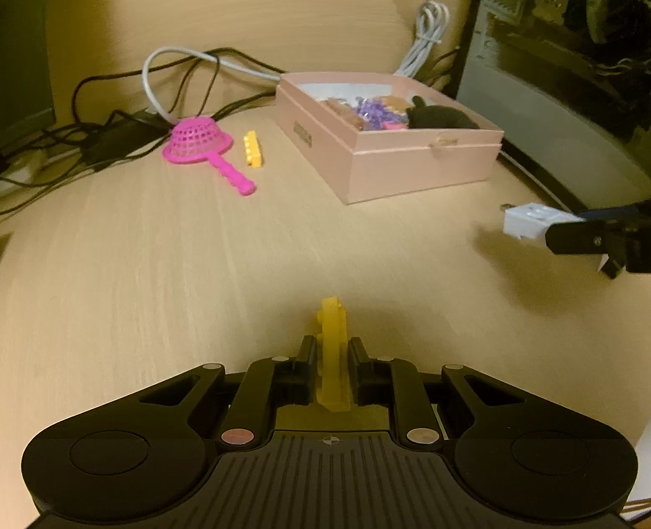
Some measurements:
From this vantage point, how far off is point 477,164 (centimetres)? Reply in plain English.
The distance between the lens and point 477,164 is 30.9cm.

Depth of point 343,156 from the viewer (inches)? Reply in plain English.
From the lens, point 343,156 is about 9.9in away.

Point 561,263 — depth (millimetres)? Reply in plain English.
Seen from the camera, point 561,263 lies at a depth of 253mm.

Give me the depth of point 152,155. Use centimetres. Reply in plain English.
Point 152,155 lies at roughly 31.3cm from the camera.

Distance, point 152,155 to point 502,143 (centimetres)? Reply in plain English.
The straight-line distance between point 152,155 and point 502,143 is 45.0cm.

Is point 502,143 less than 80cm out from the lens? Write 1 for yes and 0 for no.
1

